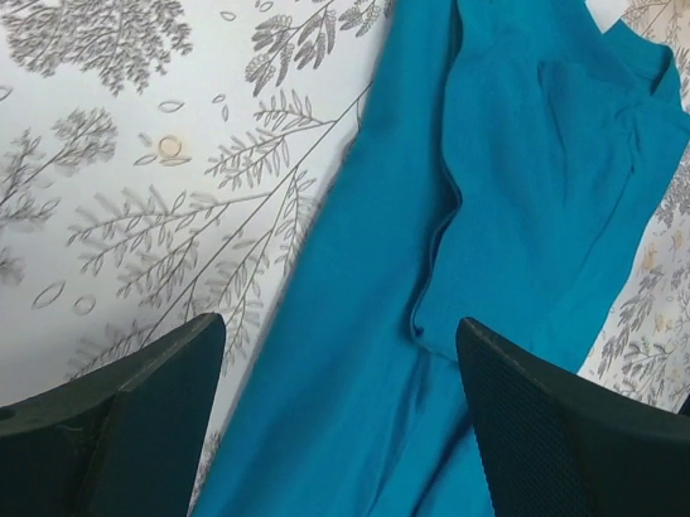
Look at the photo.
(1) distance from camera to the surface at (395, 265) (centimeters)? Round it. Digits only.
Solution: 23
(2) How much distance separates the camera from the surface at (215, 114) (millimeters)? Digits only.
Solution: 182
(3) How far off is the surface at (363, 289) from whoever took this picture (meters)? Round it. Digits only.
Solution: 0.22
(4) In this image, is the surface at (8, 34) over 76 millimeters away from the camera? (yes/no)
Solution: yes
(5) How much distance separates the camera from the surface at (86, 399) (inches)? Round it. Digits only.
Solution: 3
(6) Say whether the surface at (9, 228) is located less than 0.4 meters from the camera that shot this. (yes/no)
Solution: yes
